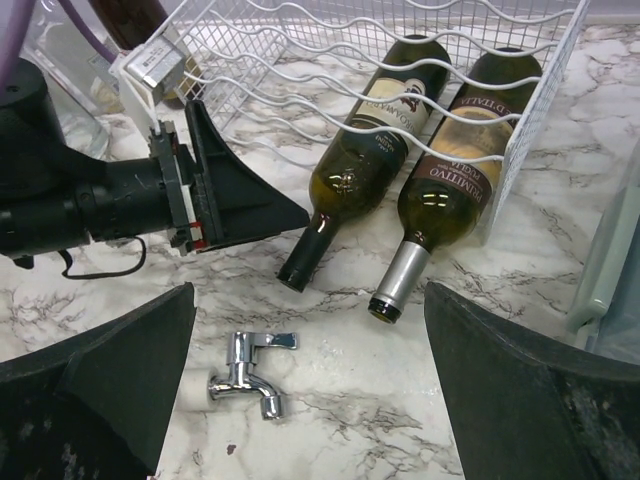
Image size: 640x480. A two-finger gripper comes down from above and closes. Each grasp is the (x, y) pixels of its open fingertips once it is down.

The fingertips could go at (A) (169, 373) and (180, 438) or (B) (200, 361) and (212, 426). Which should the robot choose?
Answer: B

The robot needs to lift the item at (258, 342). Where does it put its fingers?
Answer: [[231, 413], [267, 322]]

